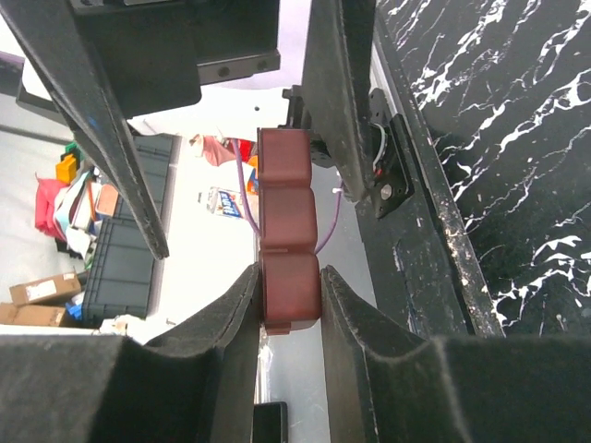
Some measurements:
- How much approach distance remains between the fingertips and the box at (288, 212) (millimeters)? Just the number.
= 15
